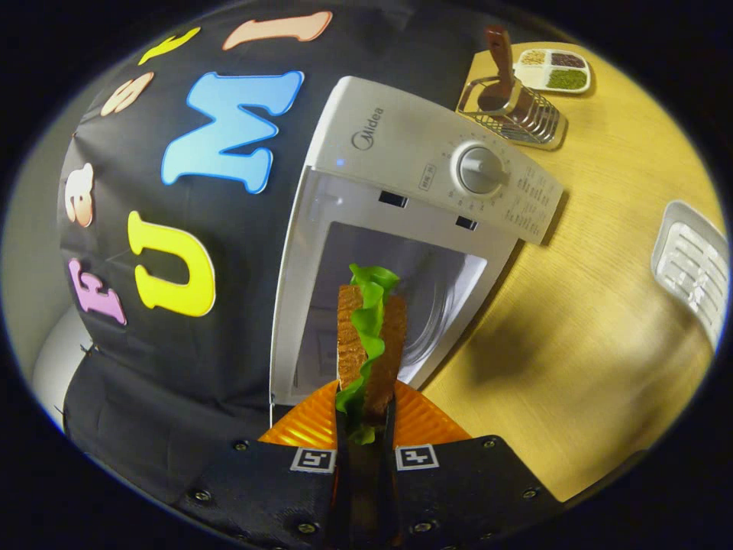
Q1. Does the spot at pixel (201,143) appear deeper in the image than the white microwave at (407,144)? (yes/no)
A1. Yes

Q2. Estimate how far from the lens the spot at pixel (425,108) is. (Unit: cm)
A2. 11.8 cm

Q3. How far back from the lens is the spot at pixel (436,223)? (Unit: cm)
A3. 19.5 cm

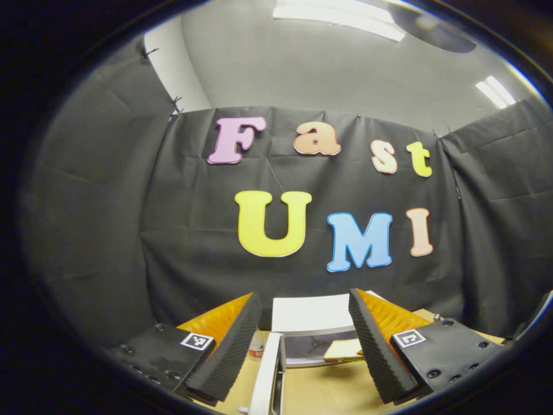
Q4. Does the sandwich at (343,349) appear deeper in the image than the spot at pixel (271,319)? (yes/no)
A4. No

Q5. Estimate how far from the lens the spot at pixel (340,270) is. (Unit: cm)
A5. 78.6 cm

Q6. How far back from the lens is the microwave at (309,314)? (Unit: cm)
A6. 50.1 cm

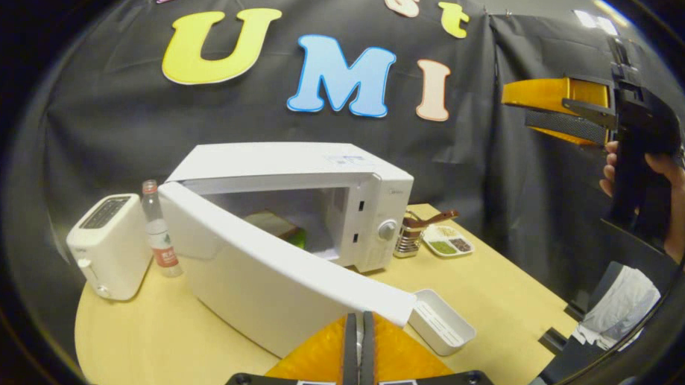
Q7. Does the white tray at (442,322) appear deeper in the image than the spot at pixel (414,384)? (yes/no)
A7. Yes

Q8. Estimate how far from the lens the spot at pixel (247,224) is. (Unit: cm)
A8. 19.8 cm

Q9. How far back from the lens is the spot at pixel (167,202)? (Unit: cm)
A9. 23.7 cm

